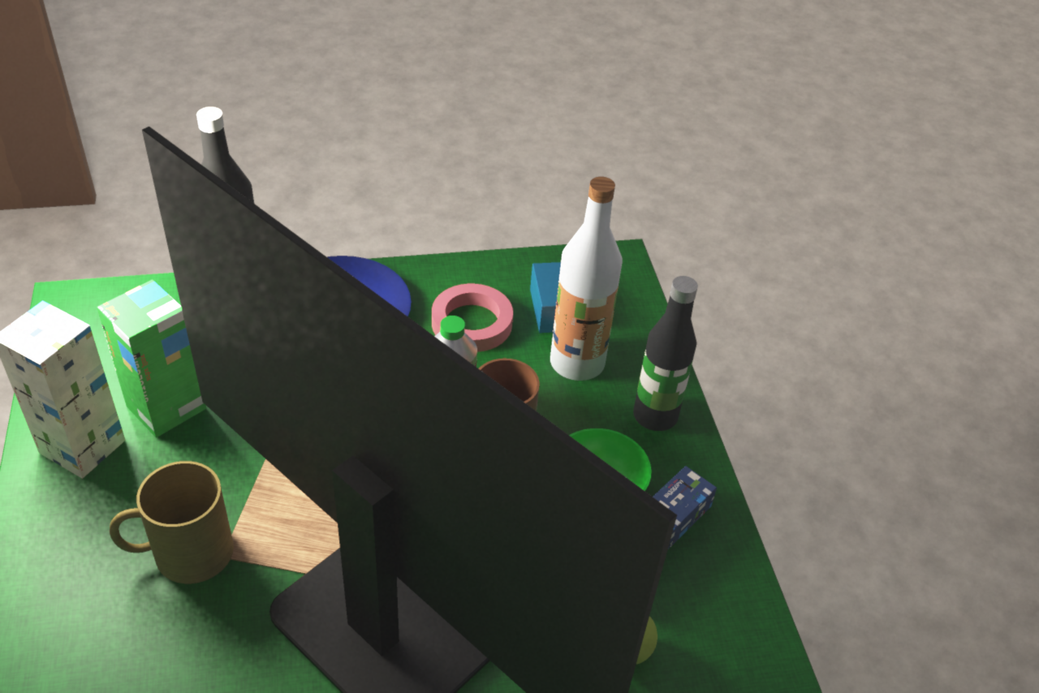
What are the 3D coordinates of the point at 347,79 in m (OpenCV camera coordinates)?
(-0.550, -0.852, 3.469)

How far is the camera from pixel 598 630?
0.847m

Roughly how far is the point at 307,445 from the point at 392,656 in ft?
0.844

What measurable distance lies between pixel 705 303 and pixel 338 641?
1845 mm

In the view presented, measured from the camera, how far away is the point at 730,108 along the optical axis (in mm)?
3482

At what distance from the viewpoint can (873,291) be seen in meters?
2.899

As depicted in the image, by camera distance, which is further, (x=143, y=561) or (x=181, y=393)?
(x=181, y=393)

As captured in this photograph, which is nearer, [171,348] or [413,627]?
[413,627]

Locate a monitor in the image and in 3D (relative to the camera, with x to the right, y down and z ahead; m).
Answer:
[407,471], at (-0.097, 0.108, 0.943)

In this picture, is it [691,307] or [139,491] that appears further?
[691,307]

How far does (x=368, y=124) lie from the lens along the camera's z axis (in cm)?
330.0

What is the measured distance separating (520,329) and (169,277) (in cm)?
51.2

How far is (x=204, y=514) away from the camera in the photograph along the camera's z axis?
1152 mm

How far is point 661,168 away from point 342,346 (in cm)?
245.1

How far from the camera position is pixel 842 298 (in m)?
2.873

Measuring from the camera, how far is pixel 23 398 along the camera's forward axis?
1251 millimetres

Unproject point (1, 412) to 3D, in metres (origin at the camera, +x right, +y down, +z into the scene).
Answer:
(-1.160, 0.148, 2.435)

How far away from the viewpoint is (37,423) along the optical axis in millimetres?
1275
